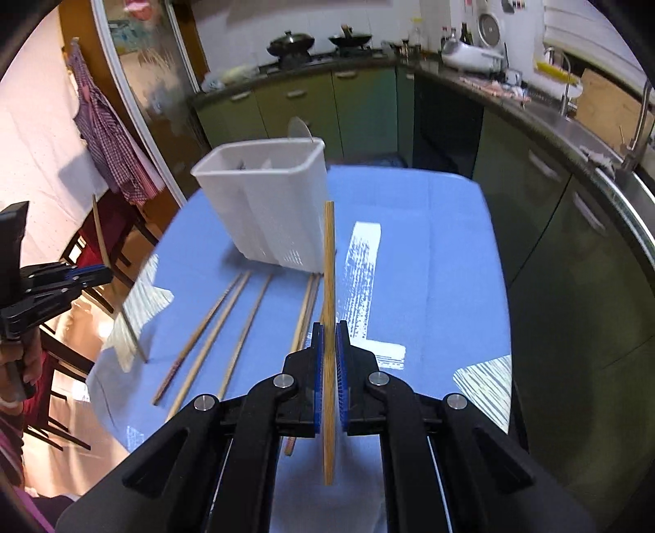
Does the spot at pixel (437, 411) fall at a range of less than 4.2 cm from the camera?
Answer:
No.
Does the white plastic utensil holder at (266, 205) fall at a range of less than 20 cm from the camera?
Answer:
No.
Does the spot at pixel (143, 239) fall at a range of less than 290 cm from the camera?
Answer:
Yes.
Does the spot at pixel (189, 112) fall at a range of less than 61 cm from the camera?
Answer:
No.
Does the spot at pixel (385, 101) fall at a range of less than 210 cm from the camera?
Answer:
Yes.
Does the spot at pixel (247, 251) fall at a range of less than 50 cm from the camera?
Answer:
Yes.
